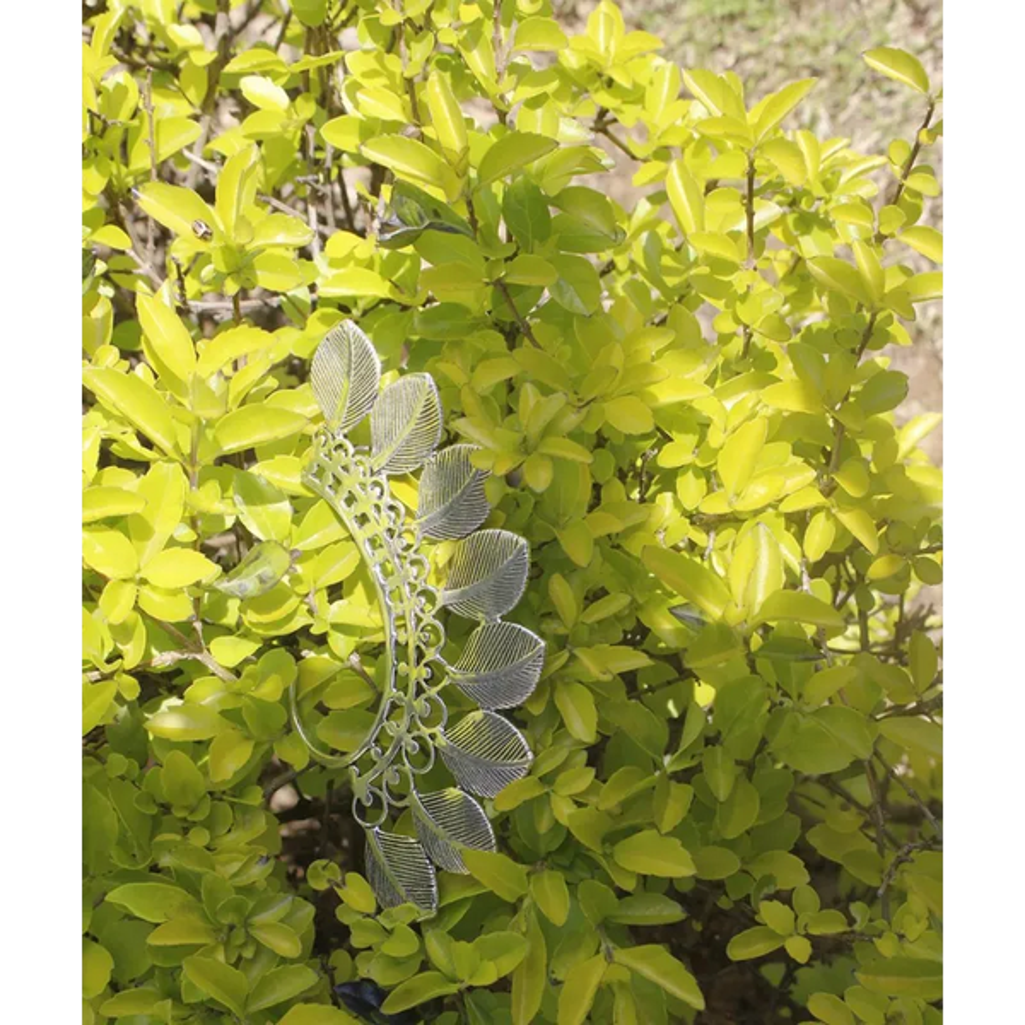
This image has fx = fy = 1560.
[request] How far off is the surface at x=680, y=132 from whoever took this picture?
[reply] 0.356 meters.
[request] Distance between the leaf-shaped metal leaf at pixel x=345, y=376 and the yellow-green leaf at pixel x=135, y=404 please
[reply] Looks like 0.040 meters.
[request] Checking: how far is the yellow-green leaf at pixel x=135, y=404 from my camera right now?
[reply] It's 0.293 meters away.
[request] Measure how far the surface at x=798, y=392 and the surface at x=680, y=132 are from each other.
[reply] About 0.087 meters.
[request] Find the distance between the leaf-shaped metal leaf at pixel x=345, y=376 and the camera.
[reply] About 0.299 meters.
